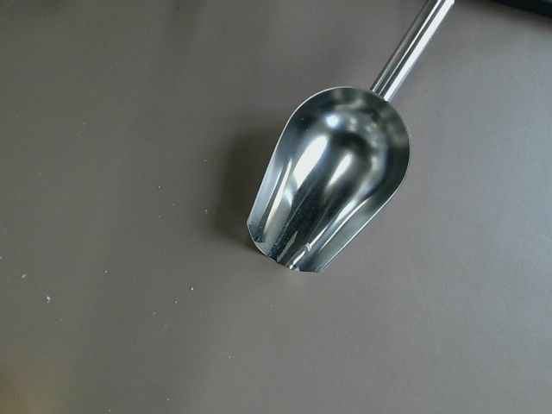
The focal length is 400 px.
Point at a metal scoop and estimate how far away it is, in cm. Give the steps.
Pixel: (338, 164)
Opposite edges: (302, 103), (409, 150)
Span in the image = √((409 - 302)² + (150 - 103)²) = 117 px
True span ≈ 8.8 cm
Depth = focal length · true span / span in the image = 400 · 8.8 / 117 = 30.1 cm
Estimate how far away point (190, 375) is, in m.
0.32
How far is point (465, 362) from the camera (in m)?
0.33
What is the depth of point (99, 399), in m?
0.31
